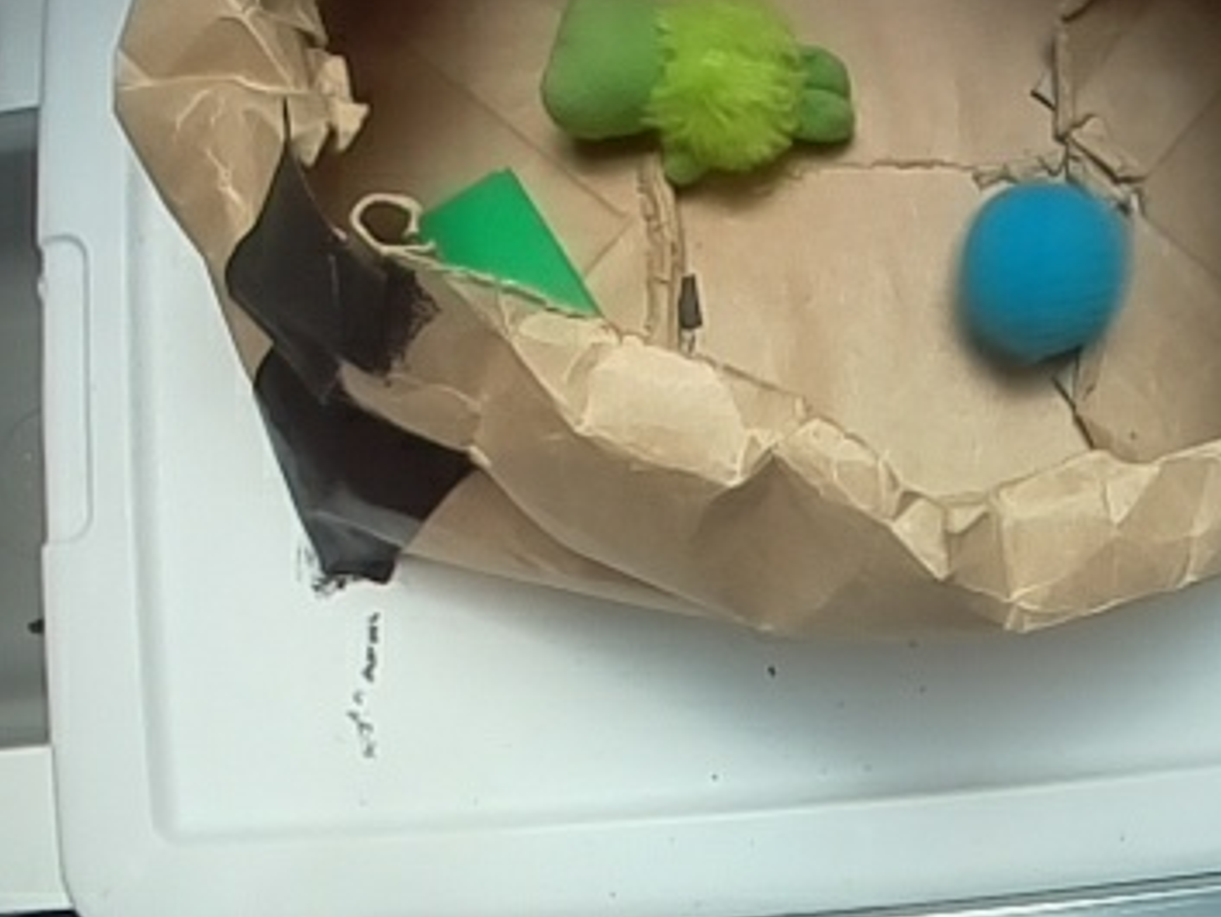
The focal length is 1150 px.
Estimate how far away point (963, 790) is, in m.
0.28
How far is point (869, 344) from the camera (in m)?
0.29
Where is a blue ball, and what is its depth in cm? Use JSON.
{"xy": [1046, 243], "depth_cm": 27.0}
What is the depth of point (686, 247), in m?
0.30
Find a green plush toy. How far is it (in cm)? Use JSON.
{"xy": [707, 70], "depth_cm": 27.1}
